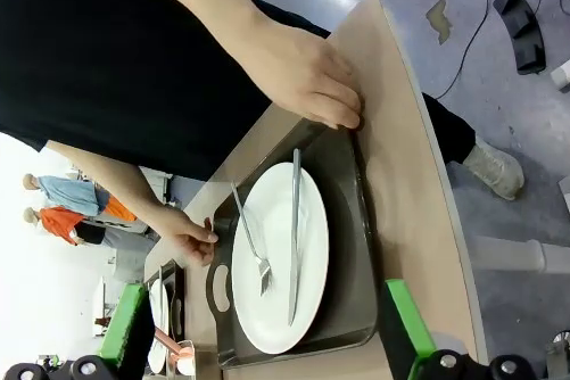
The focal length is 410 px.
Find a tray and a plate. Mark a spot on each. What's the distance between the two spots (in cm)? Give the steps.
Tray: pixel (344, 323), depth ≈ 42.9 cm
Plate: pixel (267, 208), depth ≈ 62.2 cm
Difference in the image plane ≈ 14.4 cm
Depth difference = 62.2 - 42.9 = 19.3 cm
Total distance = √(difference in the image plane² + depth difference²) = √(14.4² + 19.3²) = 24.1 cm
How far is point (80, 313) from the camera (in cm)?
428.9
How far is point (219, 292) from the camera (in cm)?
74.7
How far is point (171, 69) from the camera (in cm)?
63.9
